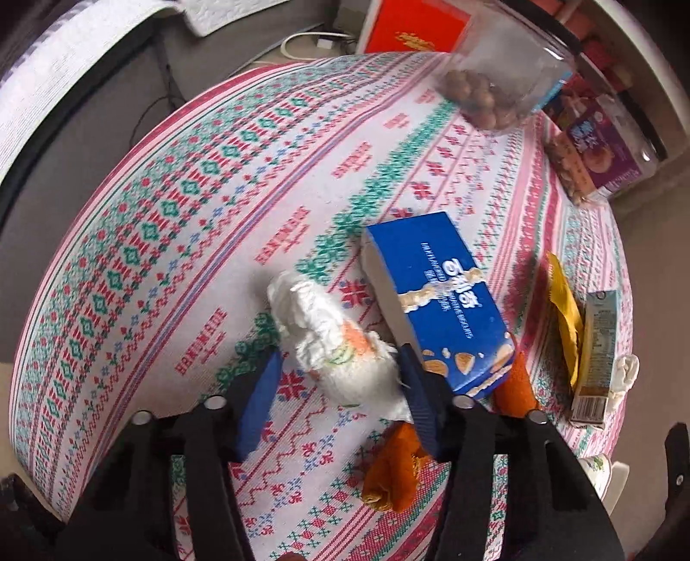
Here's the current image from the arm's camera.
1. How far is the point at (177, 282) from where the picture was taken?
Estimated at 121mm.
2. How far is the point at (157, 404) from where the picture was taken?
Estimated at 103mm.
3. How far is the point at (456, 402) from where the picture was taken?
Estimated at 75mm.
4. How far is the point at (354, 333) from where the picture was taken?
Estimated at 105mm.
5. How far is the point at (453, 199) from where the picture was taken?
Estimated at 167mm.
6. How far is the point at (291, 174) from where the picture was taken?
Estimated at 149mm.
